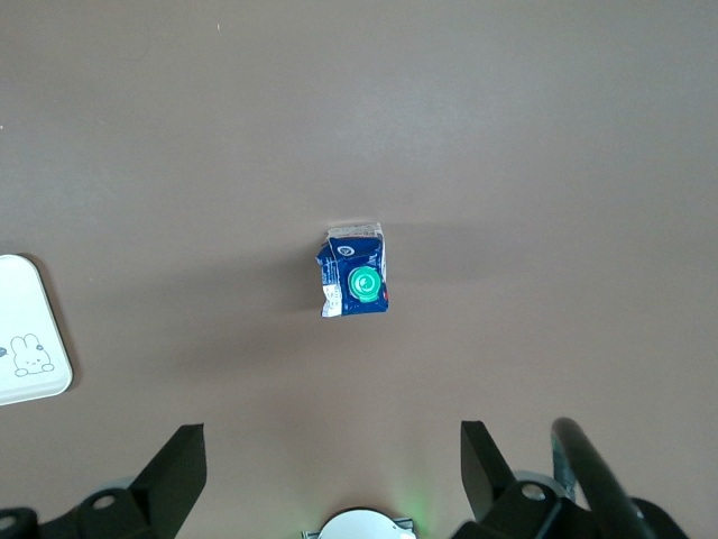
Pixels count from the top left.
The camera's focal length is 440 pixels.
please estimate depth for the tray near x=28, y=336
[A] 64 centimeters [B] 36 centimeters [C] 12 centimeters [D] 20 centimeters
[A]

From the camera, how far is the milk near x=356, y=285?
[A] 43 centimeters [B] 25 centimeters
[A]

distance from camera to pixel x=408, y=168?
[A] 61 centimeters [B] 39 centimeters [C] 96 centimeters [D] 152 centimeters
[A]

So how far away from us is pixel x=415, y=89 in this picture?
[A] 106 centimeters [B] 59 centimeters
[B]

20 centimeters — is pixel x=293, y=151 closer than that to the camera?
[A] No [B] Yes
[A]

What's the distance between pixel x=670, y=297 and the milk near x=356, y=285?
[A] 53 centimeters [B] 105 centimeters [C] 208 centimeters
[A]

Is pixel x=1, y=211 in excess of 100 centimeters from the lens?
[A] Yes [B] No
[B]

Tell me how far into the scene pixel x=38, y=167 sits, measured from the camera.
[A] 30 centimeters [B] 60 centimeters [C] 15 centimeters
[B]

